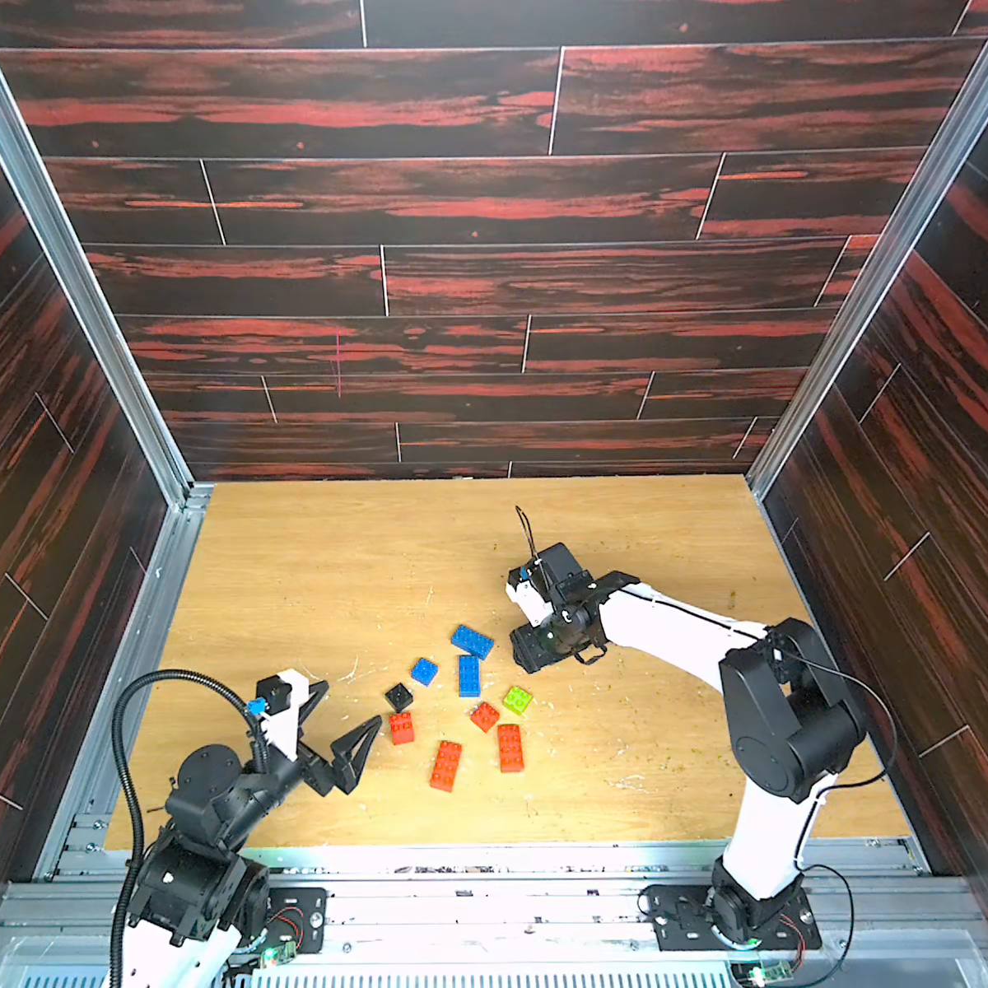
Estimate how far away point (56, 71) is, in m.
0.719
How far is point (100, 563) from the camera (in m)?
0.991
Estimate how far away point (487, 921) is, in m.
0.762
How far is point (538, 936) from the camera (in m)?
0.740
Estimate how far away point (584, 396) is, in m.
1.075
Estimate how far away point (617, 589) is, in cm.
68.8
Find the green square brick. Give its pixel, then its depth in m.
(516, 699), 0.924 m
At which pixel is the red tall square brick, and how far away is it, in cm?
(403, 725), 87.9 cm
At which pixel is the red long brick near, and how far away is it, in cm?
(442, 776), 85.0 cm
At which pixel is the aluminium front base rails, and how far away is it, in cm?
(400, 915), 76.2 cm
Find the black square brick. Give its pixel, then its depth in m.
(398, 696), 0.924 m
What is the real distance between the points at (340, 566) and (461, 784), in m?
0.447
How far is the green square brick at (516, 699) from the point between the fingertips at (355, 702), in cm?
29.1
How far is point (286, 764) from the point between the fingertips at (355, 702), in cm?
11.5
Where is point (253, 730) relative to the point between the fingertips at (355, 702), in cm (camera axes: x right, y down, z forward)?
-9.1, 0.1, -10.9
